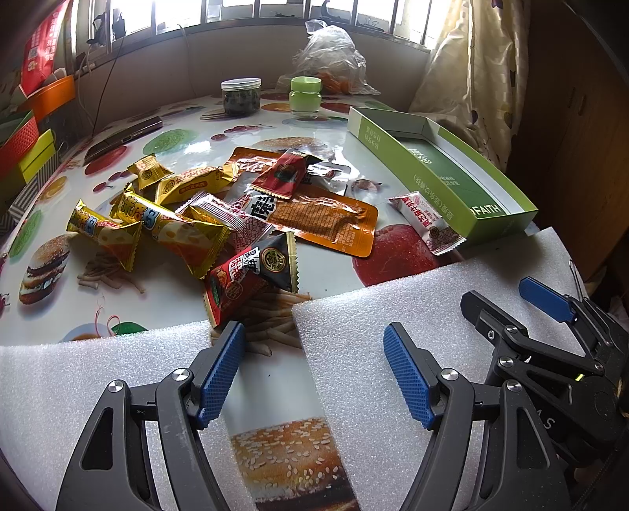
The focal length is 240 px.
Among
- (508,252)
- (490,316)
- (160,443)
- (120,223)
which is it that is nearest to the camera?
(160,443)

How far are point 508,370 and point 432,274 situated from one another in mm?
93

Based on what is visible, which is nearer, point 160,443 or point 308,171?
point 160,443

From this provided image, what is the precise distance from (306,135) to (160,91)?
1.618ft

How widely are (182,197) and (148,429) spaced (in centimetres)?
17.1

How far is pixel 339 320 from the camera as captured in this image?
12.6 centimetres

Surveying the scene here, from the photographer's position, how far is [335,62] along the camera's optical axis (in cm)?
40.3

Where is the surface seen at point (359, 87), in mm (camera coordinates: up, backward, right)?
(407, -440, 107)

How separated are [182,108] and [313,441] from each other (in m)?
0.59

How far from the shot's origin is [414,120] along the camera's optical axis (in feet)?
1.04

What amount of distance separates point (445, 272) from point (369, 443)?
12.2 cm

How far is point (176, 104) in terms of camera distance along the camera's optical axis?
0.43 meters

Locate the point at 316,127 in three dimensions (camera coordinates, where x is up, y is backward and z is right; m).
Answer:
(0.197, -0.310, 0.005)

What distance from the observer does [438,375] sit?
0.07 m

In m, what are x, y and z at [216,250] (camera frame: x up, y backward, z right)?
(0.008, -0.142, -0.060)

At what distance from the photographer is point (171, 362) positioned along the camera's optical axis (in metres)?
0.10

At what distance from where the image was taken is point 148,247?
0.500 ft

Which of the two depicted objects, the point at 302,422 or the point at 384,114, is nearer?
the point at 302,422

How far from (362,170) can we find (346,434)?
23.2cm

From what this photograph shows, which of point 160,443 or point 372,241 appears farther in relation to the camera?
point 372,241

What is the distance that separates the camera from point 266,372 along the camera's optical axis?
0.11 metres

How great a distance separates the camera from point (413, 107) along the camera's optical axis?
0.63 meters

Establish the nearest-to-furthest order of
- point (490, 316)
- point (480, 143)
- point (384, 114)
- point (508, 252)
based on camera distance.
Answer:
1. point (490, 316)
2. point (508, 252)
3. point (384, 114)
4. point (480, 143)
